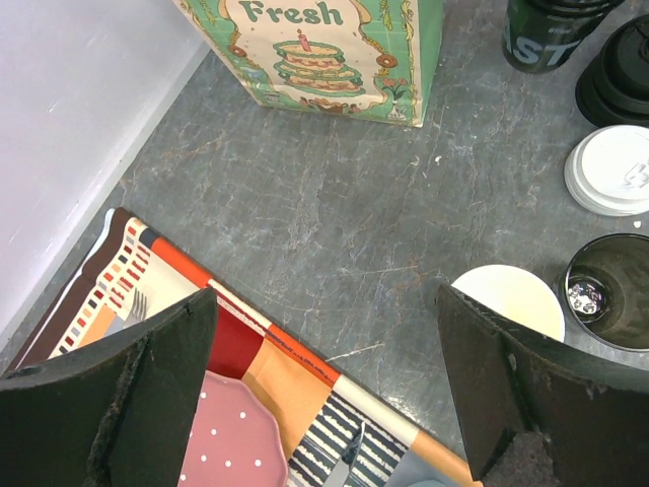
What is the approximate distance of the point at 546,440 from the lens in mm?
74

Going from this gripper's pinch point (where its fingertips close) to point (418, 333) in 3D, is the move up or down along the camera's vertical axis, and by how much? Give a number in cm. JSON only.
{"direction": "down", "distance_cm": 7.3}

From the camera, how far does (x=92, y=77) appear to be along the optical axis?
471mm

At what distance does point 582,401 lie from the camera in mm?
64

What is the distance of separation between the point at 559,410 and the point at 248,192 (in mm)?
451

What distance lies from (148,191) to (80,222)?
4.39 inches

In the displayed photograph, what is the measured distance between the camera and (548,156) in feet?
1.363

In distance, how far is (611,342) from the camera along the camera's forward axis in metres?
0.319

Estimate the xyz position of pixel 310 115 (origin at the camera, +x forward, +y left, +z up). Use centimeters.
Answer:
(49.0, 2.4, 16.0)

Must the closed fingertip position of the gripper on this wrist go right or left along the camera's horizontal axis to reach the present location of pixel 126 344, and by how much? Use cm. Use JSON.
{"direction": "left", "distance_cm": 4.5}

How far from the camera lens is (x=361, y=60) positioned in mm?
357

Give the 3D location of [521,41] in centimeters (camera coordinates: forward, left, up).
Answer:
(34.2, -16.6, 17.7)

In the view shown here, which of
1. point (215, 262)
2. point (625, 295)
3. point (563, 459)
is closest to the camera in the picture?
point (563, 459)

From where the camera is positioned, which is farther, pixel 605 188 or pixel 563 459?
pixel 605 188

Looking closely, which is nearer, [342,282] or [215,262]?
[342,282]

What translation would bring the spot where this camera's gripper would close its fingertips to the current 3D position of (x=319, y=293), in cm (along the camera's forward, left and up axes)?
(29.4, 1.0, -3.6)

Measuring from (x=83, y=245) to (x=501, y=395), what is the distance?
0.575 m

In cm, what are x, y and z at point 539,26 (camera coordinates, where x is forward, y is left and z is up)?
(31.4, -16.8, 17.4)

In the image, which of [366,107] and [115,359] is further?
[366,107]

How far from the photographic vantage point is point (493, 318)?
110 mm

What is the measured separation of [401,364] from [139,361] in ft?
1.163

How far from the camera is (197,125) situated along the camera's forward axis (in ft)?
1.723

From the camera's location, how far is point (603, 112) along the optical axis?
0.387 metres

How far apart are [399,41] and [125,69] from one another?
368 millimetres

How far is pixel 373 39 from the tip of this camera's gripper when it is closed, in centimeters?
25.9

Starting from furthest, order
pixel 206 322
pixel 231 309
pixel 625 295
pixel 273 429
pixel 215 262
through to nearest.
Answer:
pixel 215 262 > pixel 231 309 > pixel 273 429 > pixel 625 295 > pixel 206 322

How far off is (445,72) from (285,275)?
0.984ft
